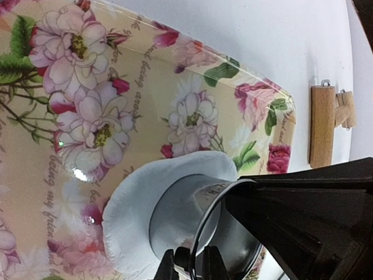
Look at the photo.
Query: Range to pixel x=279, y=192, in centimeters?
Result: around 9.7 cm
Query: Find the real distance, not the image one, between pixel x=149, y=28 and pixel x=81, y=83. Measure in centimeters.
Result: around 3.5 cm
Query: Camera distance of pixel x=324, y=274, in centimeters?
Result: around 7.9 cm
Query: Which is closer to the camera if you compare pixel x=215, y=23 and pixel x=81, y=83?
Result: pixel x=81, y=83
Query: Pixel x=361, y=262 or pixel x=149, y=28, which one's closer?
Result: pixel x=361, y=262
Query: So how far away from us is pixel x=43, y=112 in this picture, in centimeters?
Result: around 7.6 cm
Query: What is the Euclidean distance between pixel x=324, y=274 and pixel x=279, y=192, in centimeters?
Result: around 4.6 cm
